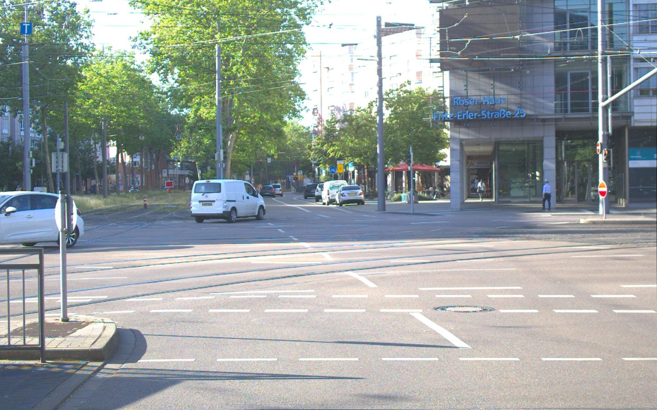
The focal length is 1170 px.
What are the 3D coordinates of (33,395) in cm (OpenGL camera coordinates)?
(-214, -142, -855)

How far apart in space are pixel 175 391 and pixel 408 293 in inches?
320

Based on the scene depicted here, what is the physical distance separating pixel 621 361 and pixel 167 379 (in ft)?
13.3

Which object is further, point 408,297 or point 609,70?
point 609,70

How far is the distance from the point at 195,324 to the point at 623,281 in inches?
314

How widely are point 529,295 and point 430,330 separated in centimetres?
423

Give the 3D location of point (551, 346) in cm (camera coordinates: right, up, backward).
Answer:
(217, -139, -1129)

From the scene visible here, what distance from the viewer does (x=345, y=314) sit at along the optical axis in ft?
46.1

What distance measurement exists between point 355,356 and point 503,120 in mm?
54335

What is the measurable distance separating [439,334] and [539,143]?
188 feet

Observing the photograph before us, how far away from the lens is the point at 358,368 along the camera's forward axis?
388 inches

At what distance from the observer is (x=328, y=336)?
1186 cm

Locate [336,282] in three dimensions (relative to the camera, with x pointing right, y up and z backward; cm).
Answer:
(16, -127, -1836)

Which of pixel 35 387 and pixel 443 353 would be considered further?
pixel 443 353

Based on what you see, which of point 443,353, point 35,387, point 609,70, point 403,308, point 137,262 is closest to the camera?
point 35,387

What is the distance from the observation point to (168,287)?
18131mm

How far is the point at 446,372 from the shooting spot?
9587 millimetres

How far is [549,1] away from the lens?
6269 cm

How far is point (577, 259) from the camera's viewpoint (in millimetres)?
23024

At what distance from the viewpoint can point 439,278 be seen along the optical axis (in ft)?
61.6

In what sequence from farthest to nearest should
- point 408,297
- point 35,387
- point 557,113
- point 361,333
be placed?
point 557,113
point 408,297
point 361,333
point 35,387

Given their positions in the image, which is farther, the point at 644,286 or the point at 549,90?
the point at 549,90

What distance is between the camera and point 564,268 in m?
20.4
